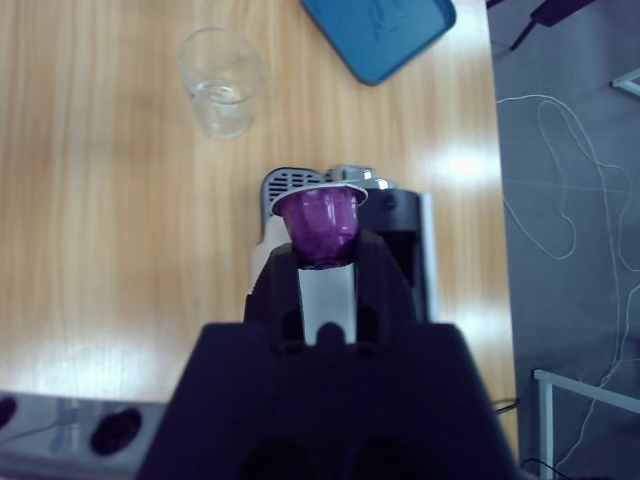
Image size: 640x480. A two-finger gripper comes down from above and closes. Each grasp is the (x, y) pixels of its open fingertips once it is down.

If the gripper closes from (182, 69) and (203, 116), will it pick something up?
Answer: No

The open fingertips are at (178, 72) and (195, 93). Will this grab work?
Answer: No

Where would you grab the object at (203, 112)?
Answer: [[174, 85], [199, 81]]

